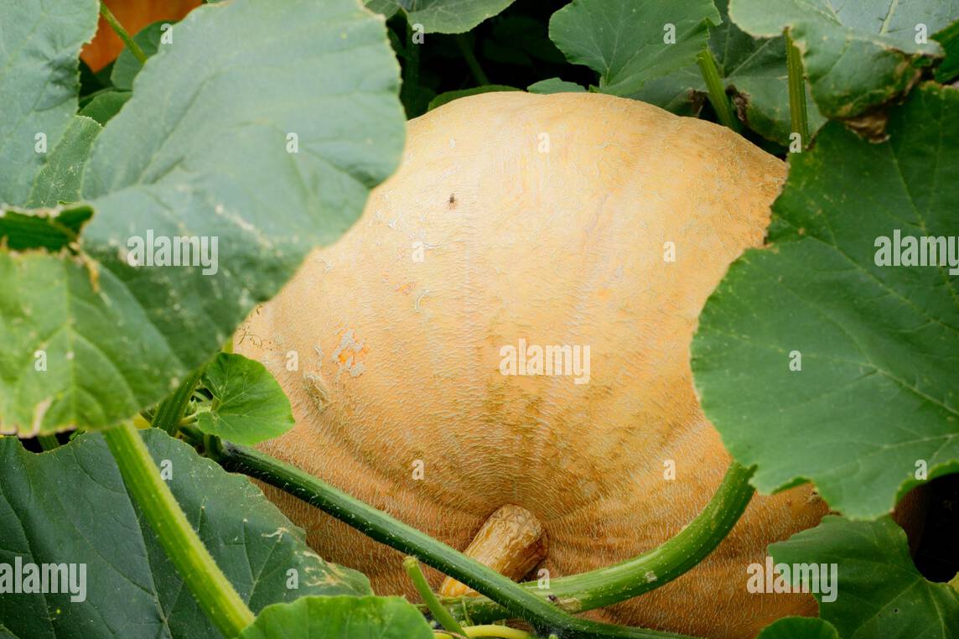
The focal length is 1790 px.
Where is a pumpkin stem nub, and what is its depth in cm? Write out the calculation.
Location: (505, 545)
Edges: (440, 594), (538, 521)
Span in pixels = √((538 − 440)² + (594 − 521)²) = 122 px
True span ≈ 9.1 cm
Depth = focal length × true span / span in pixels = 1790 × 9.1 / 122 = 133.5 cm
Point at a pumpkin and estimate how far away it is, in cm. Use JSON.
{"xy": [475, 333], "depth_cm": 127.8}
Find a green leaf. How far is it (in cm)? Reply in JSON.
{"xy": [871, 322], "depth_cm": 109.4}
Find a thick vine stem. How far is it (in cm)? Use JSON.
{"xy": [512, 590], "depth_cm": 121.4}
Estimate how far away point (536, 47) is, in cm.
174.6
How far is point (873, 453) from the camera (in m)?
1.04
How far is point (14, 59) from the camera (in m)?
1.16
